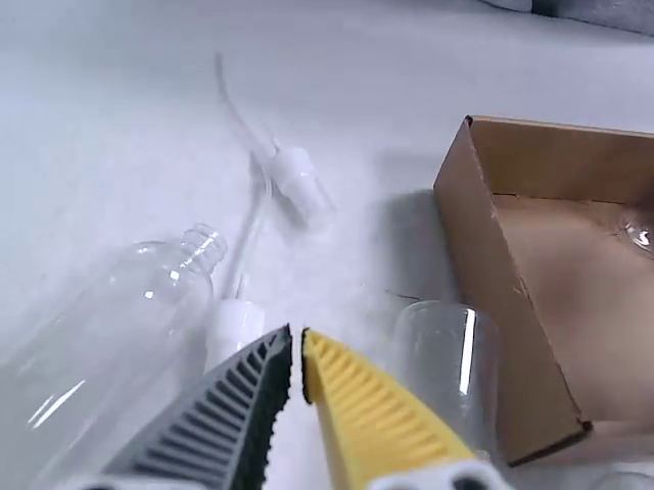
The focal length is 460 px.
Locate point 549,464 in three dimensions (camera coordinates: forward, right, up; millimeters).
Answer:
(183, 87, -87)

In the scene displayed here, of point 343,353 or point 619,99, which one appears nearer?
point 343,353

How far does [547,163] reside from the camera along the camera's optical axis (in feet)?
0.830

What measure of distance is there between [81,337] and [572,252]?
24.8cm

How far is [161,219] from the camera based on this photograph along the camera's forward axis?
0.233 metres

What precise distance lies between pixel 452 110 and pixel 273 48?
0.135 metres

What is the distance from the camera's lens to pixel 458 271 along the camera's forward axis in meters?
0.238

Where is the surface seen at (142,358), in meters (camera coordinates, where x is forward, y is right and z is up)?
(0.190, -0.077, -0.046)

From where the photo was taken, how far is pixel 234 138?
27.5 cm

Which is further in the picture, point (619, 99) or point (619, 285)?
point (619, 99)

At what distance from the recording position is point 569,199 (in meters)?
0.280

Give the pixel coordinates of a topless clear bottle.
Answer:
(112, 337)

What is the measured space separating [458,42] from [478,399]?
292mm

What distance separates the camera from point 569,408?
0.520 feet

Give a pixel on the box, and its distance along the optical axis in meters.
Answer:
[491,235], 0.213 meters

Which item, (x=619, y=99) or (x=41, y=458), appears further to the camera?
(x=619, y=99)

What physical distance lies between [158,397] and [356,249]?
0.115m

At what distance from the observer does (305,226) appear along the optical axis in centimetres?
24.3

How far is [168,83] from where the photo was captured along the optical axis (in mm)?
296
